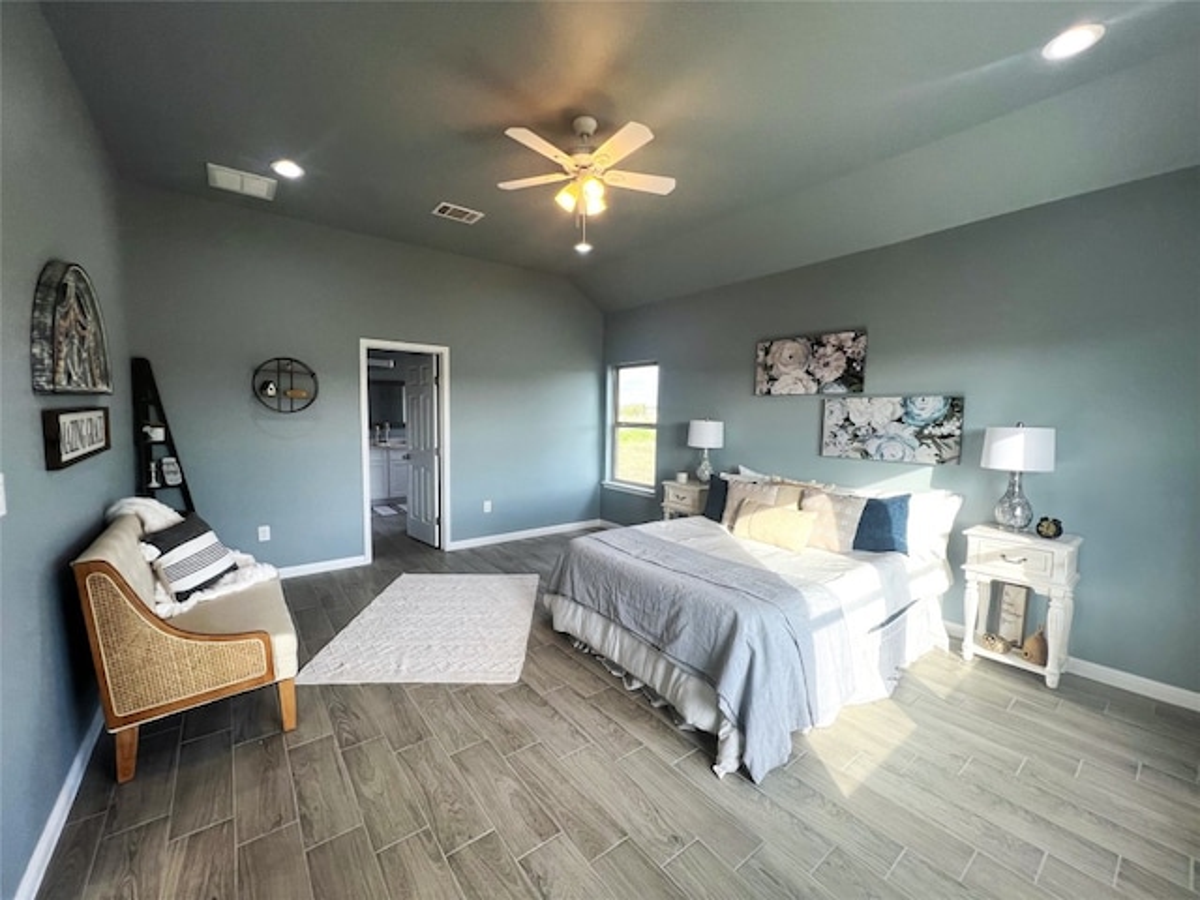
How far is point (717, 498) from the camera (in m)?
3.910
